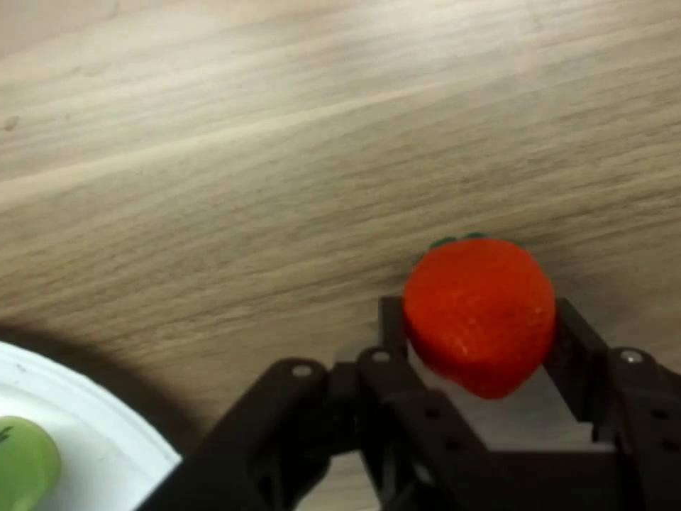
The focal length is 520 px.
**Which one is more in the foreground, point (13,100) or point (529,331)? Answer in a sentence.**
I'd say point (529,331).

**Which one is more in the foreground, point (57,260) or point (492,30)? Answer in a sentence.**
I'd say point (492,30).

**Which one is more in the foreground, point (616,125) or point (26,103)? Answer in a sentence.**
I'd say point (616,125).

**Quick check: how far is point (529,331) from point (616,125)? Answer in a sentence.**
My estimate is 8.2 centimetres.

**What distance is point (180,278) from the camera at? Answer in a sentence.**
It's roughly 20.2 centimetres from the lens.

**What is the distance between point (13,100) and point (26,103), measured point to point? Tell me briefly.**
Estimated: 0.5 centimetres.

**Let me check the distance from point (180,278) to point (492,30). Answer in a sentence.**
They're about 14.2 centimetres apart.

